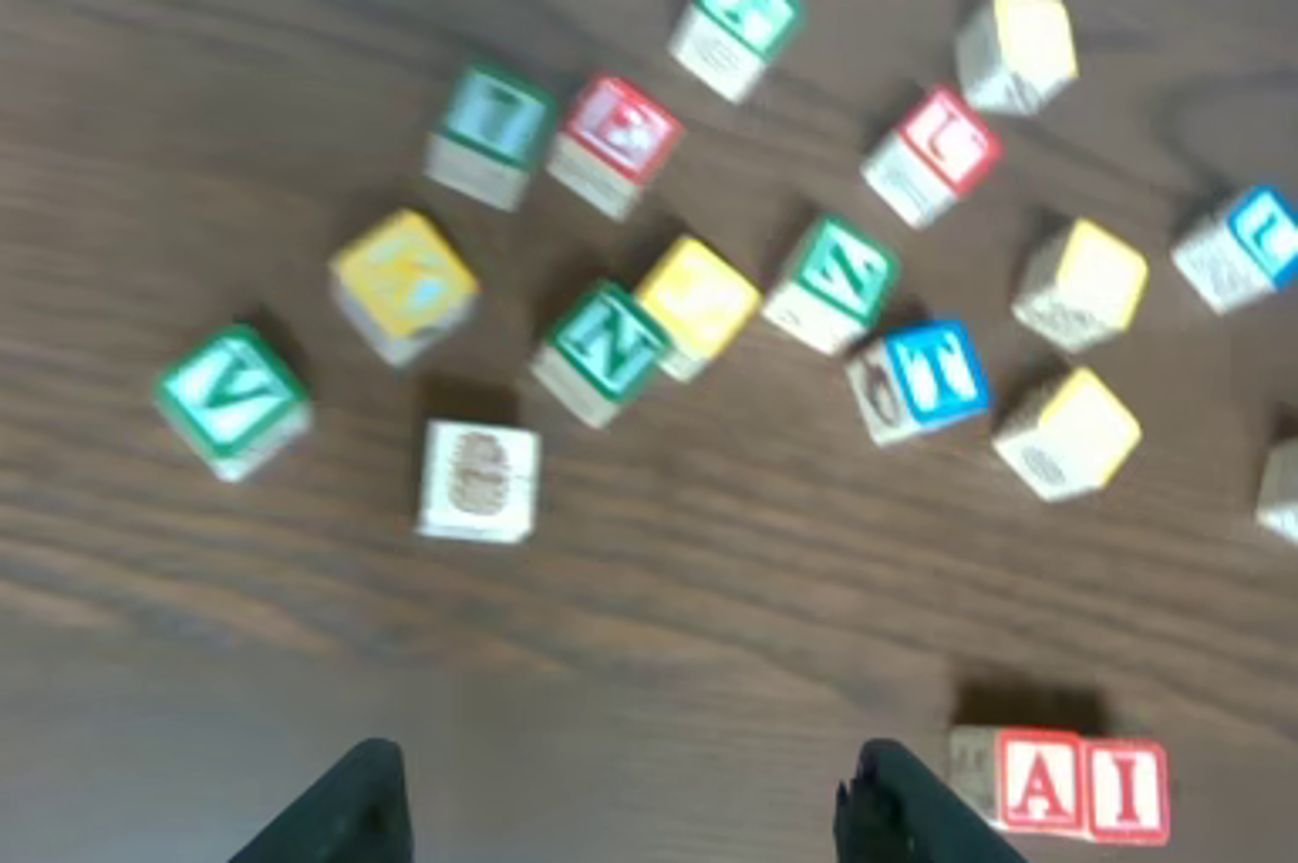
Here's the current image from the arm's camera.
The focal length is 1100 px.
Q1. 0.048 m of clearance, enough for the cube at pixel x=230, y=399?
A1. Yes

